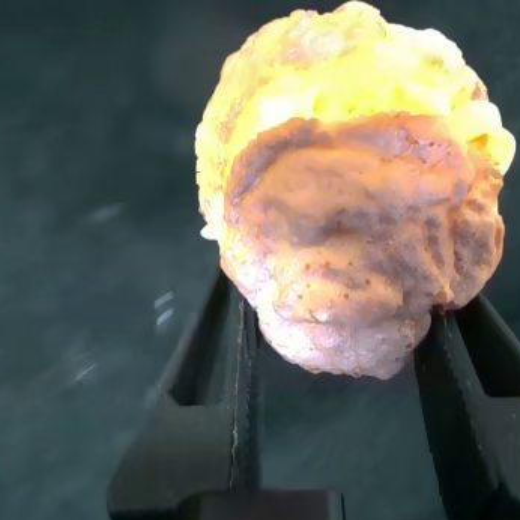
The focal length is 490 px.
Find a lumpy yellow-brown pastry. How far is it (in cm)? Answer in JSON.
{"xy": [356, 148], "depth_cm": 7.0}
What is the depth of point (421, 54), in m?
0.089
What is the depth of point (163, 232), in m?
0.143
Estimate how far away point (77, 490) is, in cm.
15.3
